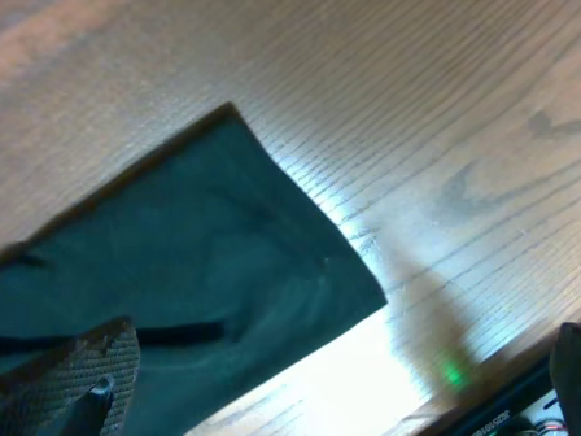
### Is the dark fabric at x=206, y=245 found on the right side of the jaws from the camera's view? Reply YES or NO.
NO

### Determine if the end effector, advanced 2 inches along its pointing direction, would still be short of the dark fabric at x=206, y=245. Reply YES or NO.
YES

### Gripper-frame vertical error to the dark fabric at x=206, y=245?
2.1 inches down

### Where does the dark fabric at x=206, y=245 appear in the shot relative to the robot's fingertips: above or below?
above

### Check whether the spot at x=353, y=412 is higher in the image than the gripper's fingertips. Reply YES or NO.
NO

